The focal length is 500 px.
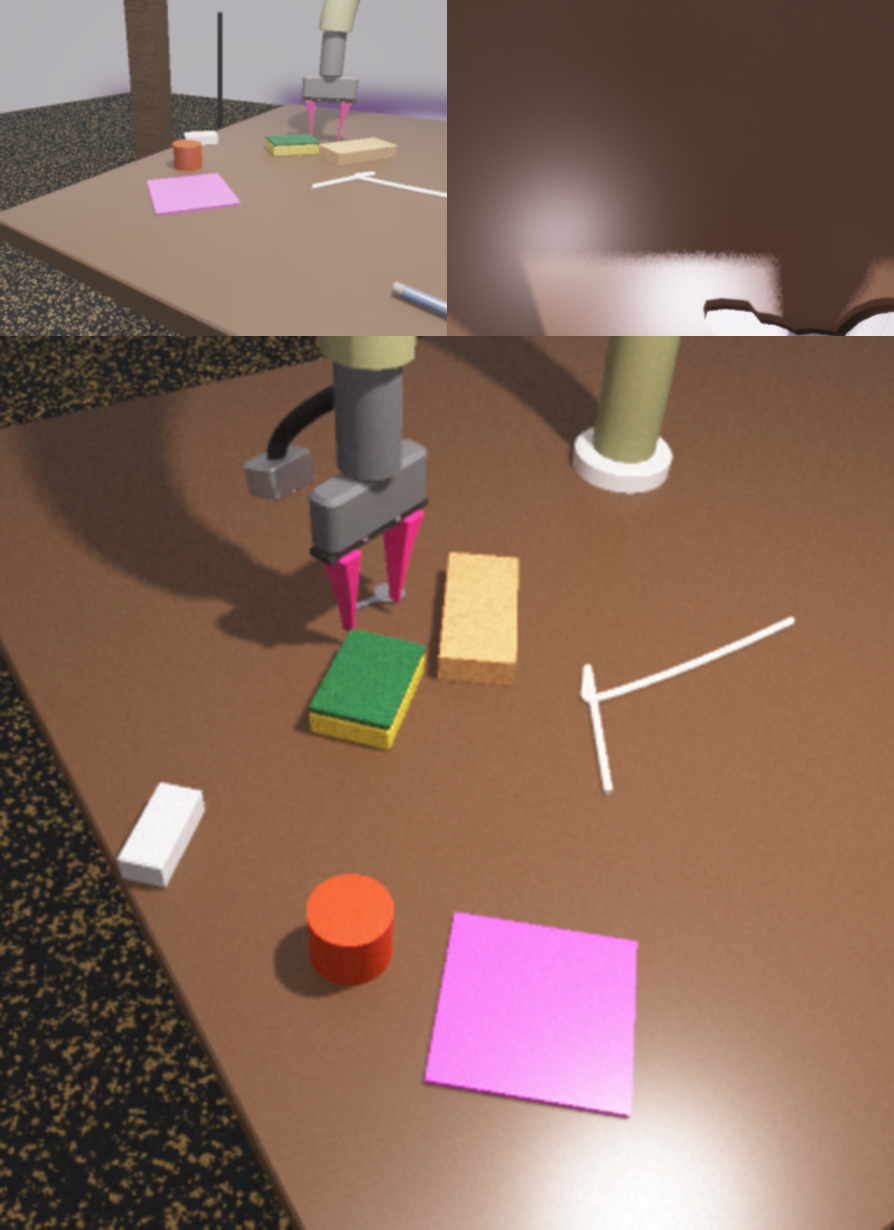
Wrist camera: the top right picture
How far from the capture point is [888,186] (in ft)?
0.312

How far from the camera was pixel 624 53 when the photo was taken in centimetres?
8.8

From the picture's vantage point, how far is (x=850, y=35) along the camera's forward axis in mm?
89

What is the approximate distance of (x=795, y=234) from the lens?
0.096 m

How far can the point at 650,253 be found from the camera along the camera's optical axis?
9.6 centimetres

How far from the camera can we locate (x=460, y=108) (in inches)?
3.47

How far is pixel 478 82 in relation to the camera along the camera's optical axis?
0.287ft

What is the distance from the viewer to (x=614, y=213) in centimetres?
9.4

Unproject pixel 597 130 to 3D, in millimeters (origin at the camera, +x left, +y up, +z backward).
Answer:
(13, 7, -90)

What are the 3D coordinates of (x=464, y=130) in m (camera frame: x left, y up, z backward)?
(0.037, 0.007, -0.089)

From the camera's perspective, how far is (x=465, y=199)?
0.092 m

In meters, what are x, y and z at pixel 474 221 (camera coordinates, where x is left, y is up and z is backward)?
(0.037, -0.010, -0.093)
